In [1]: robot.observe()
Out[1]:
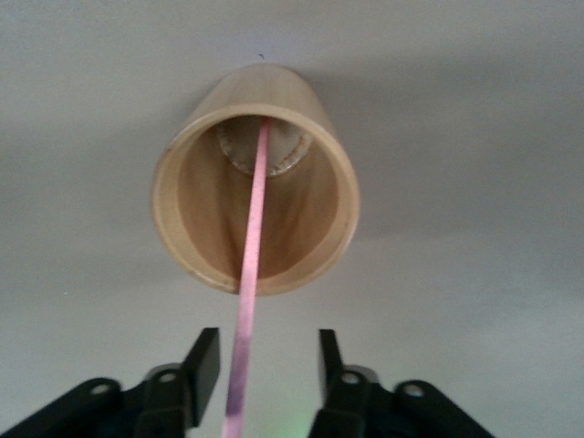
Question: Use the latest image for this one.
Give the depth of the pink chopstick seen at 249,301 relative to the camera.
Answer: 142 mm.

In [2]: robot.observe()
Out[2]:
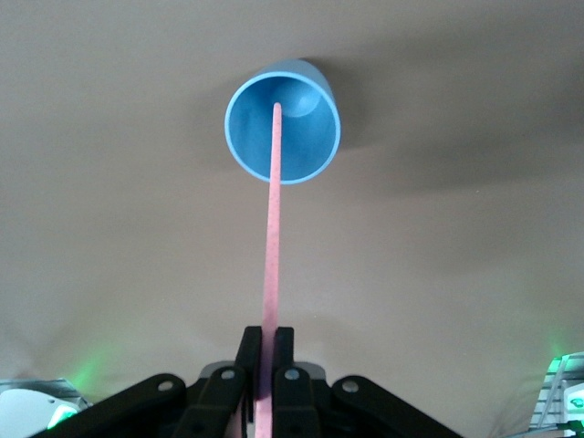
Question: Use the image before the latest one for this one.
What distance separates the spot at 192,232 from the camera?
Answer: 153 mm.

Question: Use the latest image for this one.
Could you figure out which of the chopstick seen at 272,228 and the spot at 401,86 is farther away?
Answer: The spot at 401,86.

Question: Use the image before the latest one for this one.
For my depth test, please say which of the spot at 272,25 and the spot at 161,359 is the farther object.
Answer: The spot at 161,359.

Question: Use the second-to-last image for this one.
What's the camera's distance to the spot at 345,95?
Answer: 236 mm.

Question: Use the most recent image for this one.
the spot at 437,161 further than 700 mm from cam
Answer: No.

